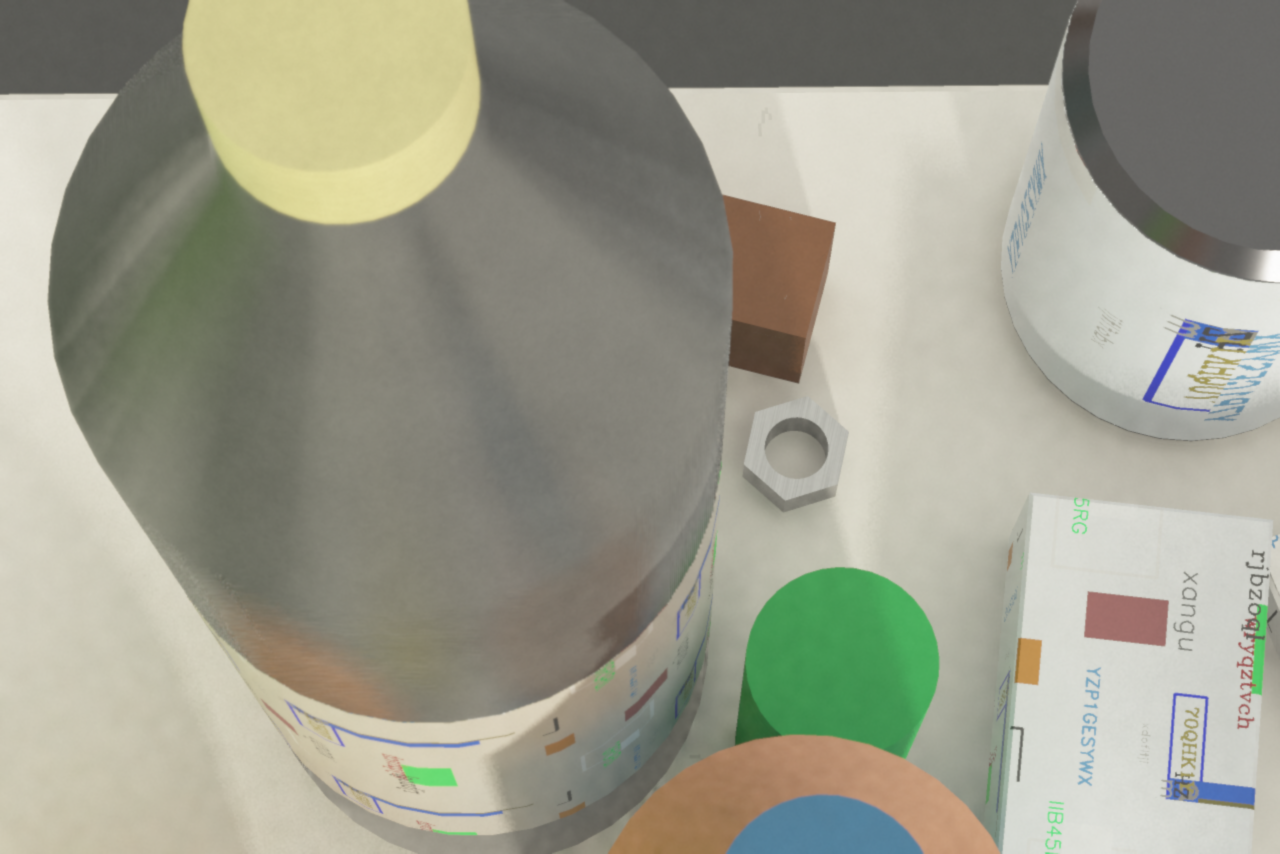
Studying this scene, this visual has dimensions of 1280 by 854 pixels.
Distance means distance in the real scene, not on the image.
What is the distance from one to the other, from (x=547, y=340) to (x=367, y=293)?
0.027m

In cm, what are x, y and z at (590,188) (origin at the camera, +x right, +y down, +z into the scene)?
(-0.6, -2.8, 36.7)

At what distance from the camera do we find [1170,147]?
534 mm

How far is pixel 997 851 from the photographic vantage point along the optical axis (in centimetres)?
47.3

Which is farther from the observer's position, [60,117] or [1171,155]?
[60,117]

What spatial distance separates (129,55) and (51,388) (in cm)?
74.0

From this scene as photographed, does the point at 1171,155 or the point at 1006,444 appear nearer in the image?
the point at 1171,155

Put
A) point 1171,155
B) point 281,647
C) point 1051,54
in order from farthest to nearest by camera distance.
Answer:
1. point 1051,54
2. point 1171,155
3. point 281,647

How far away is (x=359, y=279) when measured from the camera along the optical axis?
0.346 meters

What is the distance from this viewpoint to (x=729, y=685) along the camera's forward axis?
24.44 inches

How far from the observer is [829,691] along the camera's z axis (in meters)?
0.534

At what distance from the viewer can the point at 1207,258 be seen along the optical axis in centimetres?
53.1

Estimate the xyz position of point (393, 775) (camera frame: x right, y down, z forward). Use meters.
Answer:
(-0.041, 0.058, 0.515)

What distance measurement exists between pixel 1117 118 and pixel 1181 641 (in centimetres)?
10.7

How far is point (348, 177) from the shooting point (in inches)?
12.67

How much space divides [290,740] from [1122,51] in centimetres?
18.8

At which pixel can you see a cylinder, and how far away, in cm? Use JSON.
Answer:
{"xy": [839, 662], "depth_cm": 53.6}

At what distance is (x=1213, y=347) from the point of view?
0.569 metres
